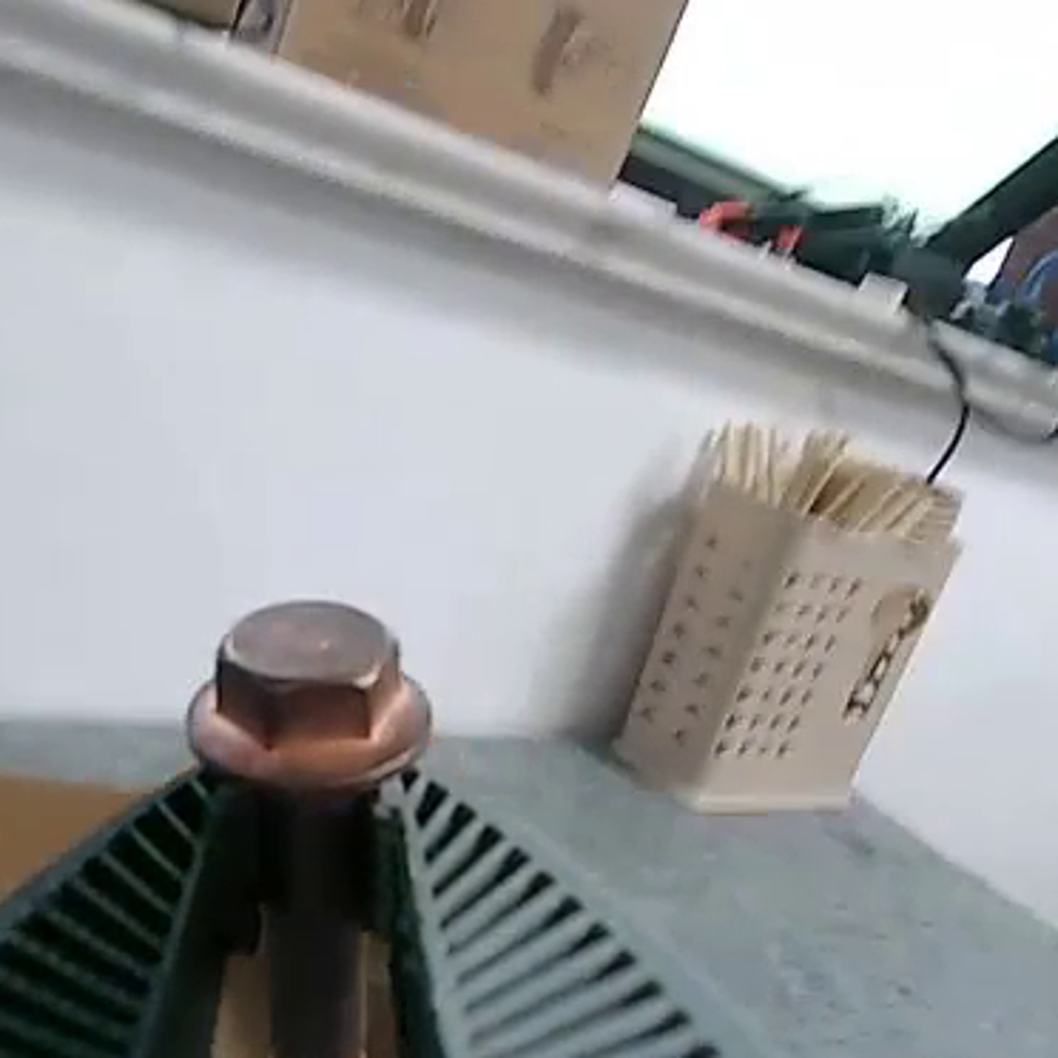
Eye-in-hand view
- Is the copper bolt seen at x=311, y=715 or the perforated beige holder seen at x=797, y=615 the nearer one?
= copper bolt
